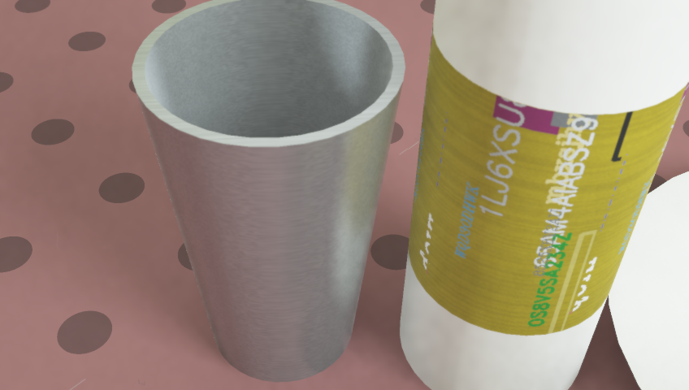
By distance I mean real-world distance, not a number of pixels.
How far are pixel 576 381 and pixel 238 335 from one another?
107 millimetres

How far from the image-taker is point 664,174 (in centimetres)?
32.7

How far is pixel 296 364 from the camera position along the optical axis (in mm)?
244

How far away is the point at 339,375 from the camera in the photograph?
0.831 ft

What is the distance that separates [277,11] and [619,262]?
11.5 centimetres

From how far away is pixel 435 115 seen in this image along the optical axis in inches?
7.55

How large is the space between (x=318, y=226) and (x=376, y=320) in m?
0.08

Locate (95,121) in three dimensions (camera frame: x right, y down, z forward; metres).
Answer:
(-0.107, -0.032, 0.344)

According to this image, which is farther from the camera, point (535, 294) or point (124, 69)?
point (124, 69)

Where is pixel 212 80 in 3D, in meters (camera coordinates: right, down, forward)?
(-0.037, -0.032, 0.226)

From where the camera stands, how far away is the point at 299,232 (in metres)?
0.20

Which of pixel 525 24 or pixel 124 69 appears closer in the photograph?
pixel 525 24

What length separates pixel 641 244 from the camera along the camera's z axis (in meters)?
0.28

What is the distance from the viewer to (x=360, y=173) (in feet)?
0.63

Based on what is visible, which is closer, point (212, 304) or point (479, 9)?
point (479, 9)

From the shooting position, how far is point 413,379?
0.25 m
